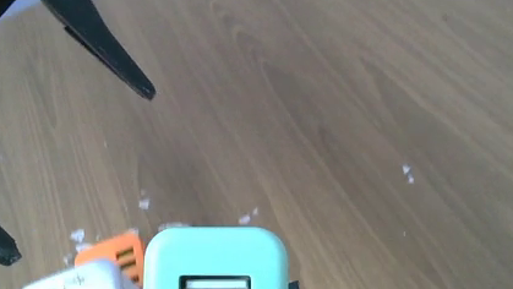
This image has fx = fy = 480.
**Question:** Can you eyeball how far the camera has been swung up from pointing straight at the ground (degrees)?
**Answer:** 40 deg

